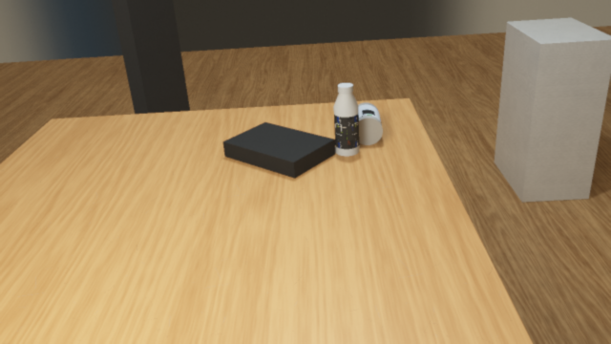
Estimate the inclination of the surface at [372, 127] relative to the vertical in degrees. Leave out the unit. 0
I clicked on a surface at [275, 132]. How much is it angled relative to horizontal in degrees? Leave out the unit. 0
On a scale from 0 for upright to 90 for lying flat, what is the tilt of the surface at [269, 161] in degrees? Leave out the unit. 0
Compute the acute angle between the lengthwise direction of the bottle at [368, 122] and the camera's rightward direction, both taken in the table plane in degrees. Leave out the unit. 88
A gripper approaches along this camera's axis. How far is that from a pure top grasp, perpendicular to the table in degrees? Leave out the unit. 64
